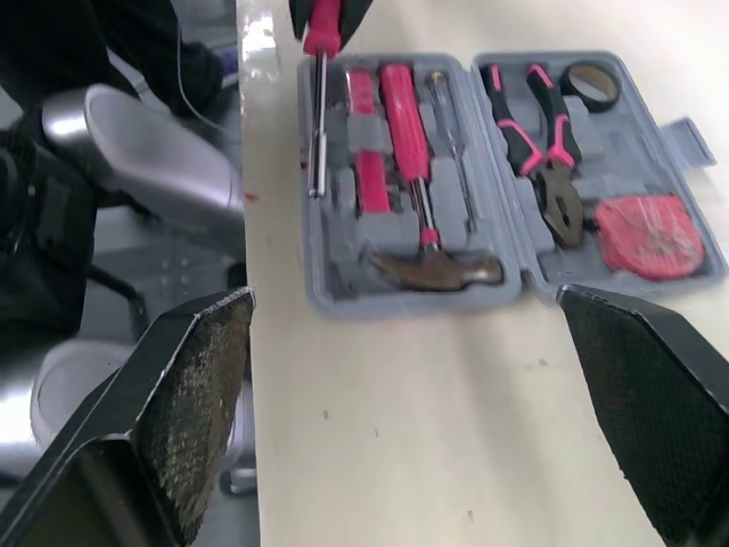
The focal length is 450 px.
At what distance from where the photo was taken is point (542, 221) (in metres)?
0.267

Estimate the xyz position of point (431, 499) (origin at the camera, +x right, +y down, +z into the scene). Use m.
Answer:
(0.032, 0.109, 0.213)

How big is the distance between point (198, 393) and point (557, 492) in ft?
0.688

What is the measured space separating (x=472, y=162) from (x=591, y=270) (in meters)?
0.097

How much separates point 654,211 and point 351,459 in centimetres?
22.7

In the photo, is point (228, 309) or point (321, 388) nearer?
point (228, 309)

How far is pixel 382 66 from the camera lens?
1.041 feet

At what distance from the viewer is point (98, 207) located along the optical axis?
0.407 meters

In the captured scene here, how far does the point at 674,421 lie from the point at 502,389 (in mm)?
181

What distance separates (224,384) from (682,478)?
74 mm

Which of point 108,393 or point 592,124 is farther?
point 592,124

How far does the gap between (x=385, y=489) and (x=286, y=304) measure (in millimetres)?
109

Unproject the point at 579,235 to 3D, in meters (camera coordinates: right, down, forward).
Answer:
(0.129, -0.023, 0.265)

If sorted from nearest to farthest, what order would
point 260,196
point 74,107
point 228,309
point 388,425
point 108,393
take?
point 108,393
point 228,309
point 388,425
point 260,196
point 74,107

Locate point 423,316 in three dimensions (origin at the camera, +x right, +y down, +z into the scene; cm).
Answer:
(3.3, 2.4, 25.3)

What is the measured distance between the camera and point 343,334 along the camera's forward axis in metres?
0.246

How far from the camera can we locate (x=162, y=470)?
61 mm

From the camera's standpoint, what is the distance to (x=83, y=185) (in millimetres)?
350

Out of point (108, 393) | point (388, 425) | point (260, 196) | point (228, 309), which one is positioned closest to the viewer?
point (108, 393)

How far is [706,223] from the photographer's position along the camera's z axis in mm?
264

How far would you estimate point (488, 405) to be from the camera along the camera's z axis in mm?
234

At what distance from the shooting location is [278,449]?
0.219 meters
